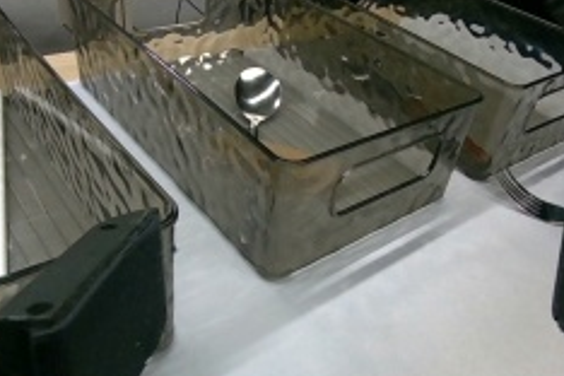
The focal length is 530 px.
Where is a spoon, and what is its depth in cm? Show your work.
Location: (259, 85)
Endpoints: (259, 68), (259, 124)
Span in the image = 124 - 68 = 56 px
True span: about 4.2 cm
Depth = focal length * true span / span in the image = 530 * 4.2 / 56 = 39.8 cm
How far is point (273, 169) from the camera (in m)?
0.231
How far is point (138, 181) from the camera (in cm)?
21.2
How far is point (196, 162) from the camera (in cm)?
29.0
